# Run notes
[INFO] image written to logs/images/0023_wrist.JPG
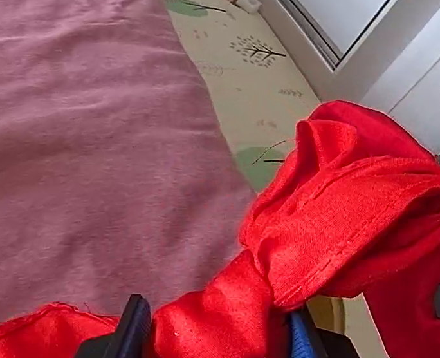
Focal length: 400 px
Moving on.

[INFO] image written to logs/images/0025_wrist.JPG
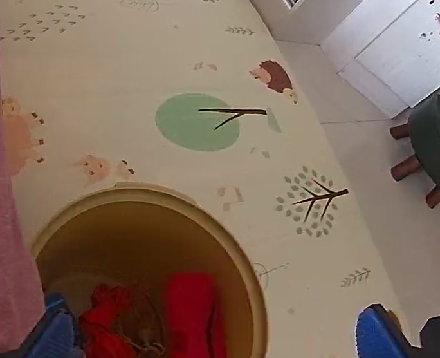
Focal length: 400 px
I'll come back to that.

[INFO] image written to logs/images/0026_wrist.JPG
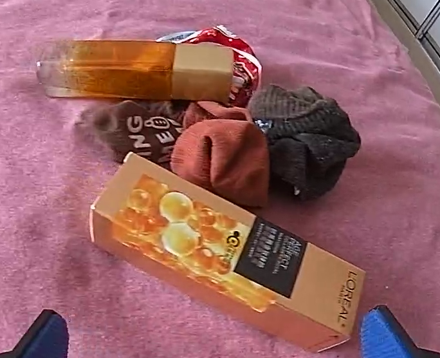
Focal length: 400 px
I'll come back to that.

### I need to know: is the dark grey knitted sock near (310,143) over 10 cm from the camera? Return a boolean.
true

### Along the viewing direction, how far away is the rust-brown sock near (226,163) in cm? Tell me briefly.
Roughly 18.8 cm from the viewpoint.

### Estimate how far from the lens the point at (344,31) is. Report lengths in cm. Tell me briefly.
It's roughly 40.8 cm from the lens.

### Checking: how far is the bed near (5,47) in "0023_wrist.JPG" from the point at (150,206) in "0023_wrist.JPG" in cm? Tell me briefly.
They're about 16.8 cm apart.

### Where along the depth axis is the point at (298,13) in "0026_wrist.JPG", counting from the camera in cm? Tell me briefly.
Somewhere near 39.9 cm.

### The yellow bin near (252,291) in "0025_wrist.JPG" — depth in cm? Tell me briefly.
The yellow bin near (252,291) in "0025_wrist.JPG" sits about 45.4 cm away.

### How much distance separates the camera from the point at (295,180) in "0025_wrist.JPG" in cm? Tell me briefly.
Roughly 95.5 cm from the viewpoint.

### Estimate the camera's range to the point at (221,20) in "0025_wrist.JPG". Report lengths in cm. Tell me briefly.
It's 111.9 cm away.

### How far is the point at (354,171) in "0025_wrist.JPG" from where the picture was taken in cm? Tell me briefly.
Depth: 111.2 cm.

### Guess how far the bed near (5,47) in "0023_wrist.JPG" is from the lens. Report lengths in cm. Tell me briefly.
It's roughly 25.4 cm from the lens.

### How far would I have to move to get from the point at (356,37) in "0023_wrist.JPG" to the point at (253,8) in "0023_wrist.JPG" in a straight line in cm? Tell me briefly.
About 50.6 cm apart.

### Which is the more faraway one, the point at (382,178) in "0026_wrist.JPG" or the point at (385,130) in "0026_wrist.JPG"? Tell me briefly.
The point at (385,130) in "0026_wrist.JPG", I'd say.

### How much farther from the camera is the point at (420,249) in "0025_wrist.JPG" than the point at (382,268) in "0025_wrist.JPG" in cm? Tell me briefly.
About 15.5 cm further away.

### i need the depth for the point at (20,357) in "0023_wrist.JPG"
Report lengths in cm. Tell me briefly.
Depth: 10.4 cm.

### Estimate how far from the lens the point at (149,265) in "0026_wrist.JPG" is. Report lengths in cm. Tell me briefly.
I'd say 17.5 cm.

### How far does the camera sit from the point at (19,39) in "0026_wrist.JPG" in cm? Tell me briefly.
About 25.8 cm.

